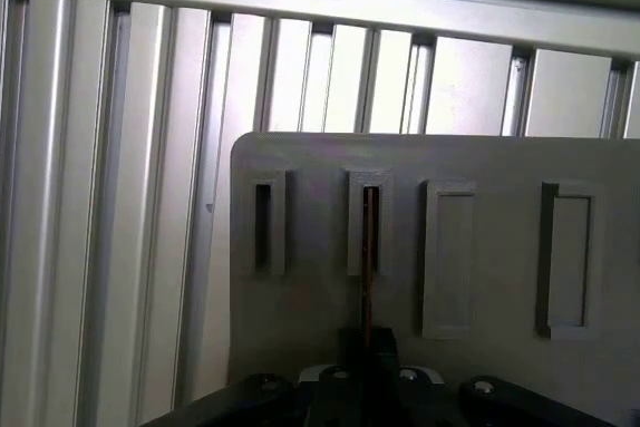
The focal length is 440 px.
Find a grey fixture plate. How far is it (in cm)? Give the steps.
Pixel: (465, 197)
Endpoints: (456, 383), (461, 137)
Size in the image = √((461 − 456)² + (383 − 137)²) = 246 px
Physical size ≈ 9.4 cm
Distance = focal length × physical size ÷ size in the image = 440 × 9.4 ÷ 246 = 16.8 cm
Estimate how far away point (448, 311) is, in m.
0.163
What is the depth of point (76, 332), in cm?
17.8
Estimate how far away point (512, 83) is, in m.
0.172
